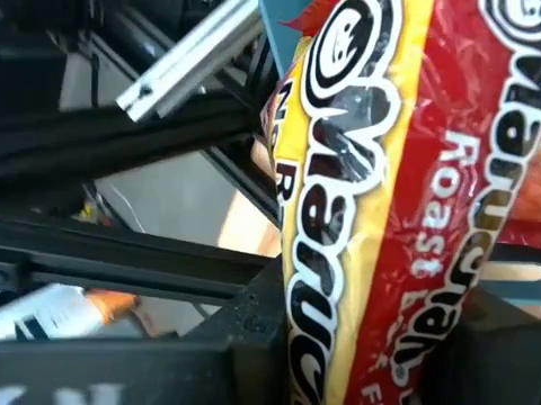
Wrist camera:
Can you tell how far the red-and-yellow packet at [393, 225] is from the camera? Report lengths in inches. 2.2 inches
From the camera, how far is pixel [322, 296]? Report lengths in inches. 2.5 inches
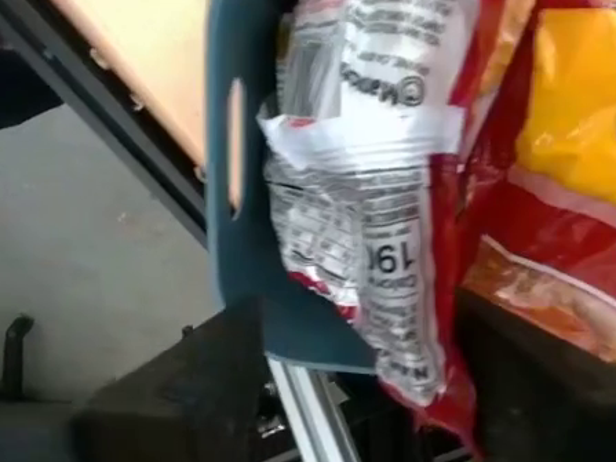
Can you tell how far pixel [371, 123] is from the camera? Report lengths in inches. 2.9 inches
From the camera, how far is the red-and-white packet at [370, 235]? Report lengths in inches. 3.0 inches
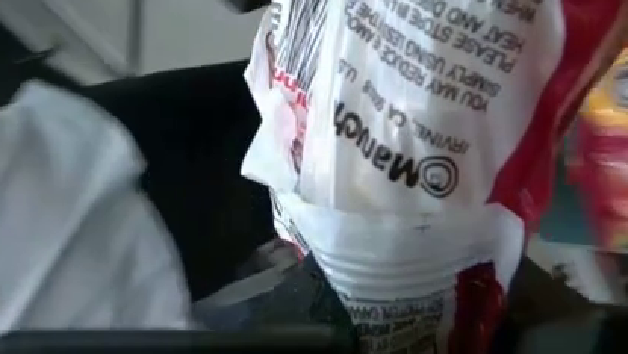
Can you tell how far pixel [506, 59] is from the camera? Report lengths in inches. 2.5 inches
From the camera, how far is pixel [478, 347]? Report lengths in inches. 2.6 inches
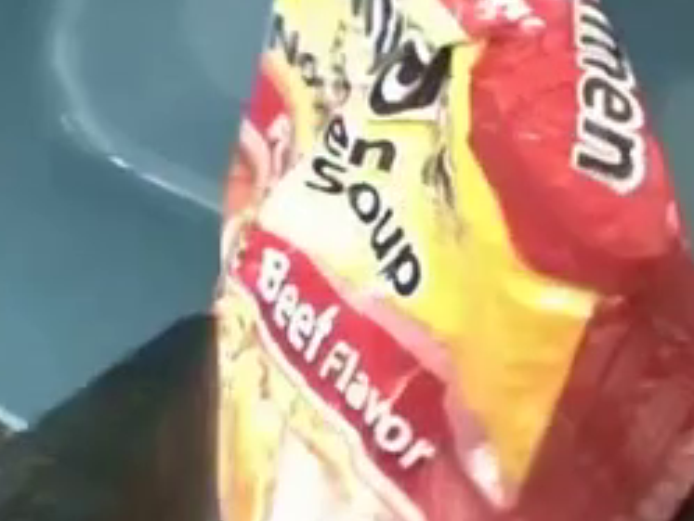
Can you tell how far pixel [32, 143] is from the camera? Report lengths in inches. 8.5 inches
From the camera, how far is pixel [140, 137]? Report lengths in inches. 8.9 inches
